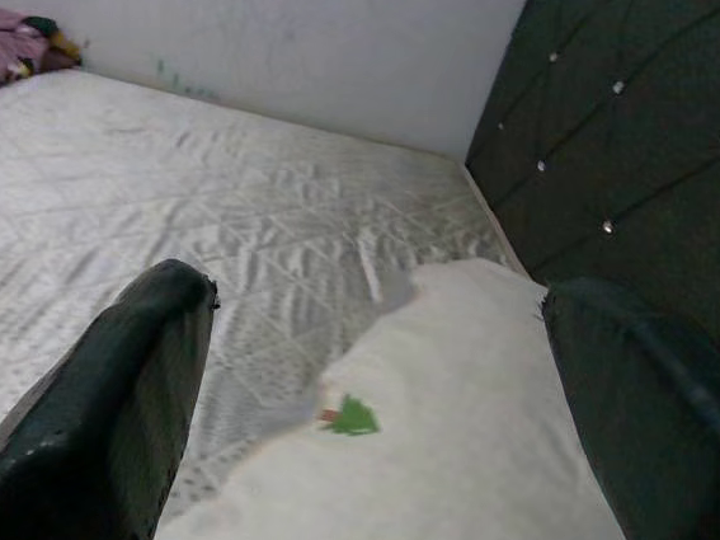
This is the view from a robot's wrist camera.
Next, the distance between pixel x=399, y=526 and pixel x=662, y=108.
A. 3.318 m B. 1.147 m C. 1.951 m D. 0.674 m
D
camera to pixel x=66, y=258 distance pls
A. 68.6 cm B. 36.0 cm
A
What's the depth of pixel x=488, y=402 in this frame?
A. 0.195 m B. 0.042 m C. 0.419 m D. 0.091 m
C
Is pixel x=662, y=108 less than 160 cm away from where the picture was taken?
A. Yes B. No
A
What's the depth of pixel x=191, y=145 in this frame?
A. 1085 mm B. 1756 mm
A
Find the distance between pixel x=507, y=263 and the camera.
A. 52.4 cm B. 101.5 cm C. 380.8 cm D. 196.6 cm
B
